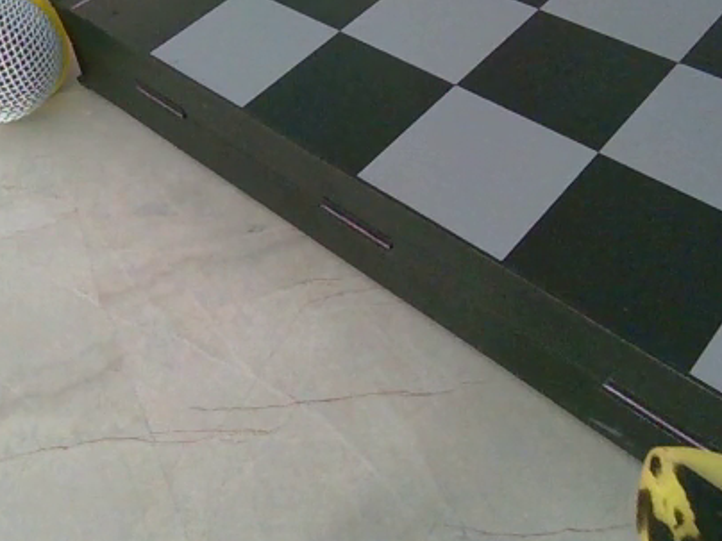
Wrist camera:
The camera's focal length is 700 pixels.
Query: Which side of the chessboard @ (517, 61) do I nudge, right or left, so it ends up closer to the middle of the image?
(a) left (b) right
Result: b
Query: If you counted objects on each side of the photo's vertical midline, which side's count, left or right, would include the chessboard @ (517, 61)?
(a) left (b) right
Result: b
